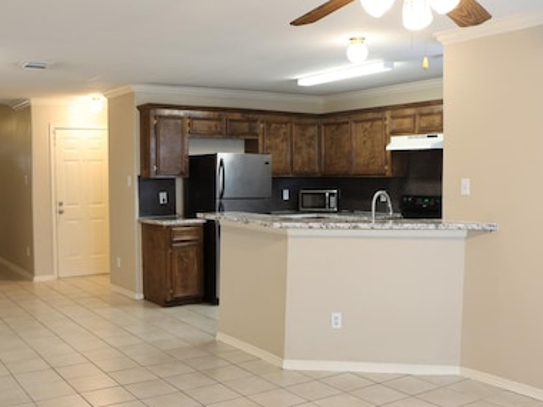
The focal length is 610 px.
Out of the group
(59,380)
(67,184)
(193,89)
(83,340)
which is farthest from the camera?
(67,184)

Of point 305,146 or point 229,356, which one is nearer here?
point 229,356

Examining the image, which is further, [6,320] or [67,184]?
[67,184]

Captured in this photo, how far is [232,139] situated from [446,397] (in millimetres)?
4264

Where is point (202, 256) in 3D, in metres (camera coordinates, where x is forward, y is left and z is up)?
(6.49, 0.74, -0.56)

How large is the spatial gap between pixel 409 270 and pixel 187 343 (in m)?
1.89

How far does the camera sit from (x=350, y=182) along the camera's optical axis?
7.74 metres

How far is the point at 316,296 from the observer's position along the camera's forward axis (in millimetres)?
4333

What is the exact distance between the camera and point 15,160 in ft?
27.8

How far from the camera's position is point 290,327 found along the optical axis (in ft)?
14.2

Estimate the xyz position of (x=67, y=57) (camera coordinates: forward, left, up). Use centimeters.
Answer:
(492, 167, 119)

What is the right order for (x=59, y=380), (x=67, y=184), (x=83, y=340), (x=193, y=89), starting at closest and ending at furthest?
1. (x=59, y=380)
2. (x=83, y=340)
3. (x=193, y=89)
4. (x=67, y=184)

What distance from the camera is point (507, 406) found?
12.3 feet

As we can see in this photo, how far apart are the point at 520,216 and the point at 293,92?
383 cm

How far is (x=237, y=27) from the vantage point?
4.08m

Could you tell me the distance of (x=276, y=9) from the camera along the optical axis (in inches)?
144

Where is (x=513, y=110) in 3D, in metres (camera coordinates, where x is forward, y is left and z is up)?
(4.02, -1.50, 0.58)

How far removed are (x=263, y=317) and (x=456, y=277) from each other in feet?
4.51

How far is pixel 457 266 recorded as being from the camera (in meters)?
4.27

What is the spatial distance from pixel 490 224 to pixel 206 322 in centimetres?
275

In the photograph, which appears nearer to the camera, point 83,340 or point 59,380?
point 59,380

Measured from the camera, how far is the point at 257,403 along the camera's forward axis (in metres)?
3.69

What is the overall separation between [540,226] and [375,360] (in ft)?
4.54
